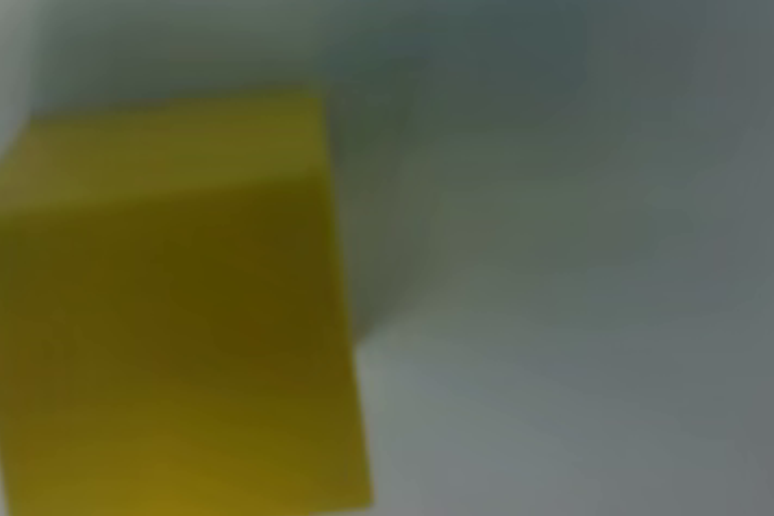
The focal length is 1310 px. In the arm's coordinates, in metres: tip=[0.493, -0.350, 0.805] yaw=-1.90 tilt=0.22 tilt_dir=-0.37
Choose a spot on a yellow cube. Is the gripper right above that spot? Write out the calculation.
Yellow cube: pixel (166, 314)
Where the gripper would land: (344, 318)
Gap right in the image ≈ -0.019 m
Gap up in the image ≈ 0.000 m
Image right, in the arm's axes = (cos(yaw), sin(yaw)) = (cos(-1.90), sin(-1.90)) = (-0.323, -0.946)
Image up, in the arm's axes = (-sin(yaw), cos(yaw)) = (0.946, -0.323)
Move = gap right * image right + gap up * image up = -0.019 * (-0.323, -0.946) + 0.000 * (0.946, -0.323) = (0.006, 0.018) m
Goal = tip + move = (0.493, -0.350) + (0.006, 0.018) = (0.499, -0.332) m
Distance to move = sqrt(0.006^2 + 0.018^2) = 0.019 m
Lined up (within 0.02 m)? 0.019 < 0.02, so yes
